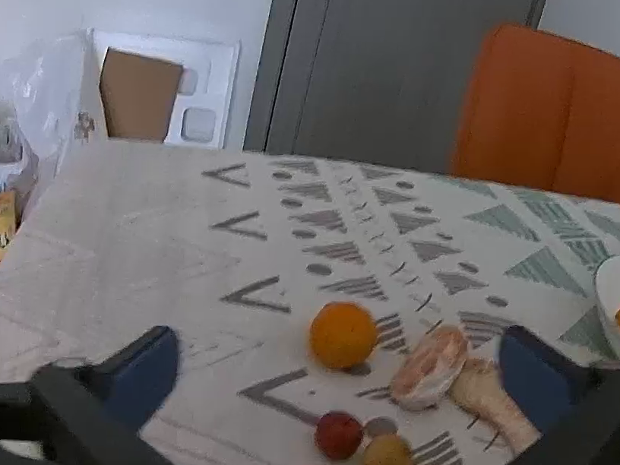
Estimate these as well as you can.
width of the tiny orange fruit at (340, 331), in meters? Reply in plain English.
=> The true width of the tiny orange fruit at (340, 331) is 0.039 m.
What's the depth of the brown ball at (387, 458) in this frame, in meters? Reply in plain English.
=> The distance from the camera to the brown ball at (387, 458) is 0.246 m.
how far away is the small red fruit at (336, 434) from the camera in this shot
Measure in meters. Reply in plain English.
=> The picture puts the small red fruit at (336, 434) at a depth of 0.259 m.
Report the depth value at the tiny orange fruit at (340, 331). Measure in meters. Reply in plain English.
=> Seen from the camera, the tiny orange fruit at (340, 331) lies at a depth of 0.312 m.
